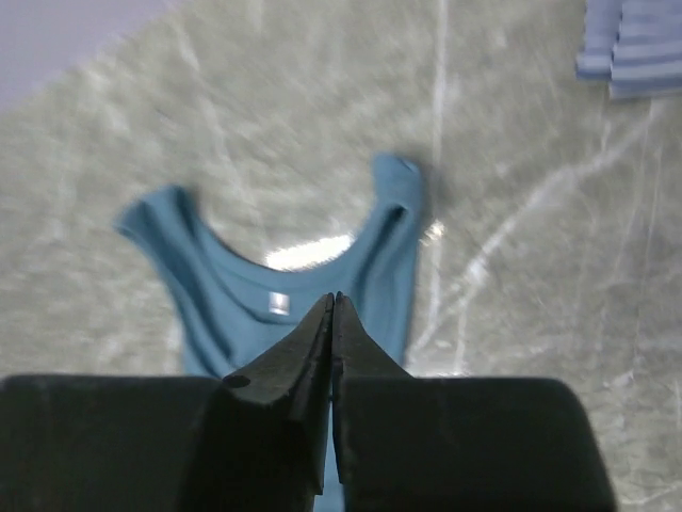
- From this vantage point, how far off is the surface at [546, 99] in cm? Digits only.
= 24.7
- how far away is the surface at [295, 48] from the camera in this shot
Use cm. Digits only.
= 31.1
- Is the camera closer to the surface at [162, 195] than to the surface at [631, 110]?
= no
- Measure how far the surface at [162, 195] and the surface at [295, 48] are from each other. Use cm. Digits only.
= 16.1
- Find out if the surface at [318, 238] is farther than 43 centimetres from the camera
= no
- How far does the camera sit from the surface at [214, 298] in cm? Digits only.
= 36.1
